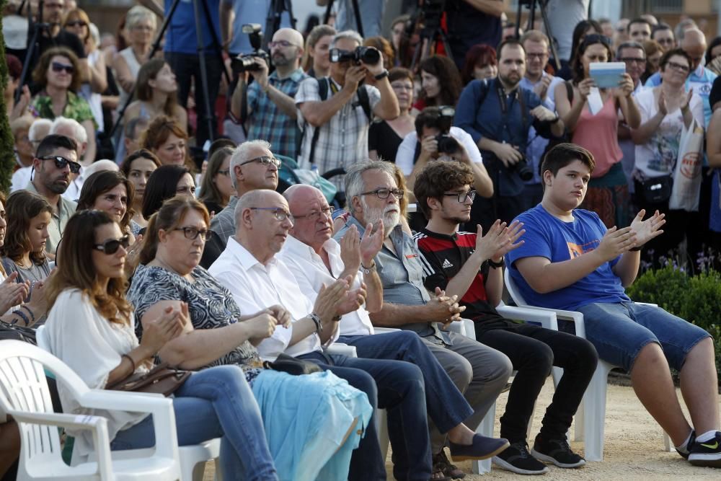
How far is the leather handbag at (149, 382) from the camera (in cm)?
903.9
